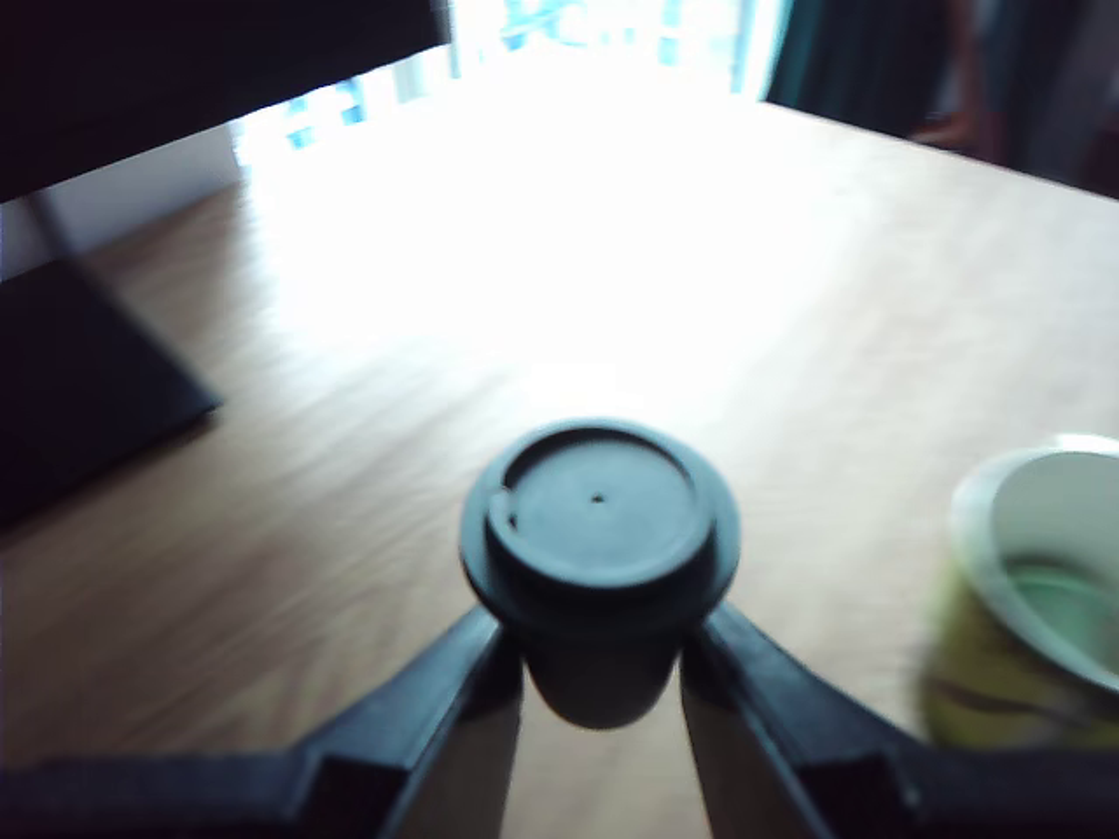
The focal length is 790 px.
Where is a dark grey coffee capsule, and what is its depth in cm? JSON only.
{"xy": [600, 528], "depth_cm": 9.5}
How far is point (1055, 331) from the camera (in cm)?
40.4
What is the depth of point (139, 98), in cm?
33.8
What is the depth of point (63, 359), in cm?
39.6
